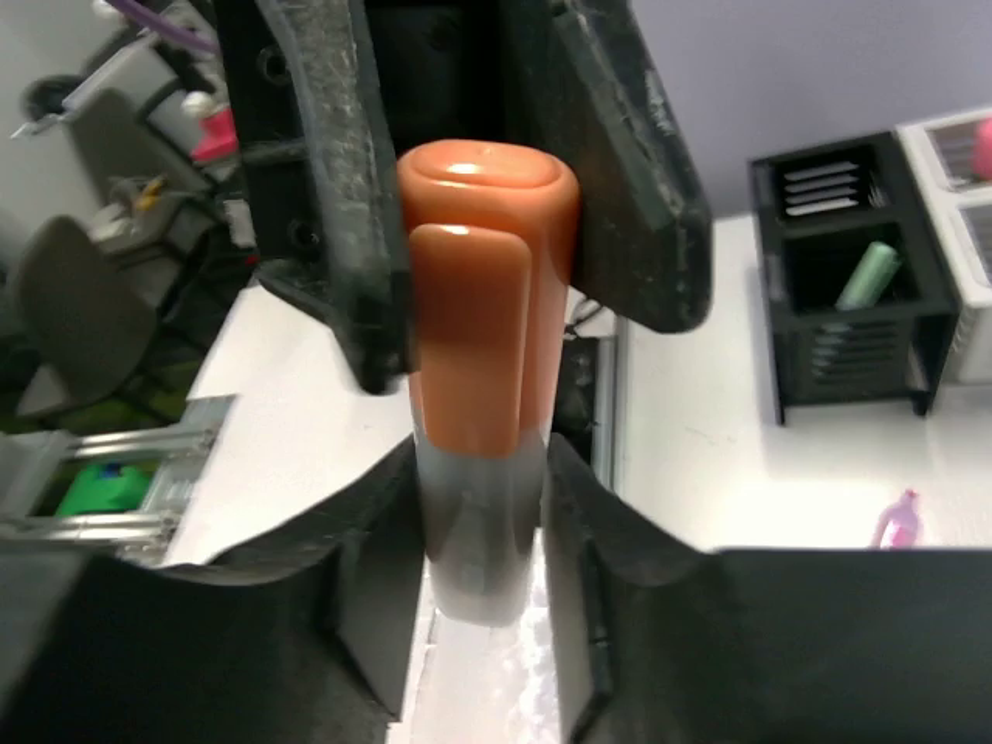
What's the physical length of the organizer seen at [834, 197]?

~207mm.

quick check: the orange highlighter or the organizer seen at [834, 197] closer to cam?

The orange highlighter.

